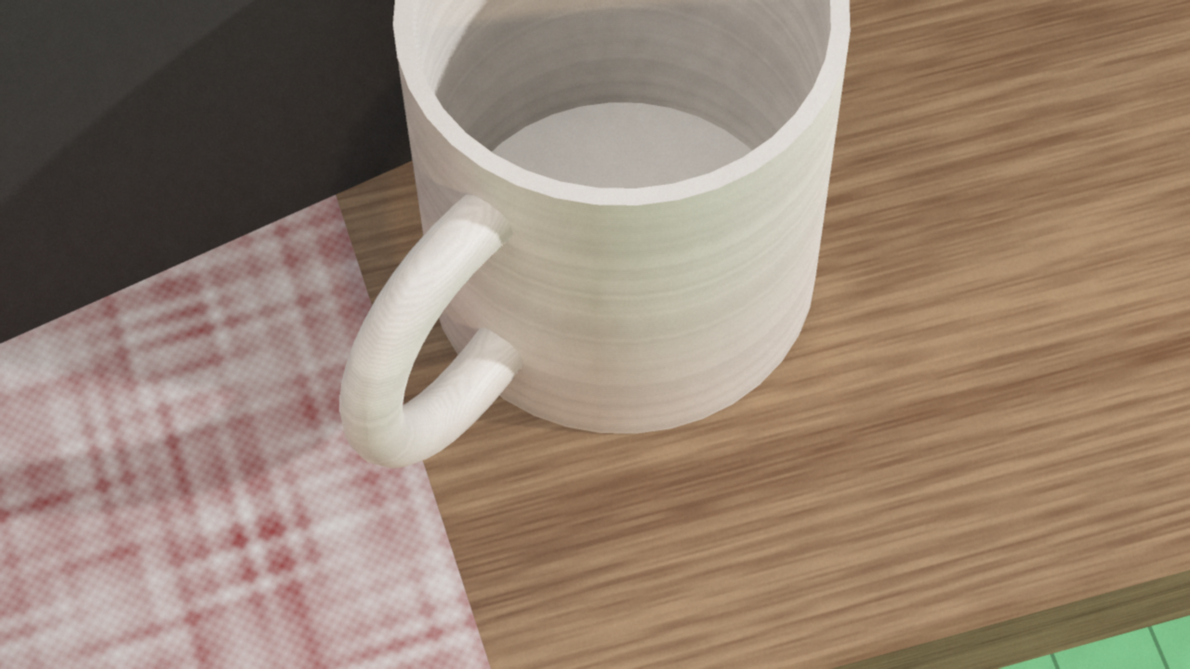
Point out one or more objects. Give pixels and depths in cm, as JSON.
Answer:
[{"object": "mug", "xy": [591, 261], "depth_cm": 37.1}]

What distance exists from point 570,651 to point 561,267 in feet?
0.24

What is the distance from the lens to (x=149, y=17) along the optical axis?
380 millimetres

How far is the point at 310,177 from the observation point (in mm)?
440

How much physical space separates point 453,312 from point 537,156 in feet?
0.15

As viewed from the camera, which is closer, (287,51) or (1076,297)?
(287,51)

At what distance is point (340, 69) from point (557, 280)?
67 mm

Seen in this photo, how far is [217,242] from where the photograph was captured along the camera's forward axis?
0.44 m

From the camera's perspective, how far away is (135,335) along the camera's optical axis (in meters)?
0.43

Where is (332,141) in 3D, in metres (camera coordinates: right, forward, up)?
(-0.049, 0.434, 0.036)

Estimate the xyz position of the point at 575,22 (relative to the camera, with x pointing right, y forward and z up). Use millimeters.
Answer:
(-3, 429, 57)

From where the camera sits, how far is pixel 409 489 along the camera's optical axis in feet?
1.37

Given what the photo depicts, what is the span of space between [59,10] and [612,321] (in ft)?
0.33

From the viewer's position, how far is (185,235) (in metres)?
0.43

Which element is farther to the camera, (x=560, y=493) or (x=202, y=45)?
(x=560, y=493)

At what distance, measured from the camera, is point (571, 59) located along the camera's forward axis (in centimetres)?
43.9

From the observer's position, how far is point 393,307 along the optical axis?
360 millimetres

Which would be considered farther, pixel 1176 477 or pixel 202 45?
pixel 1176 477
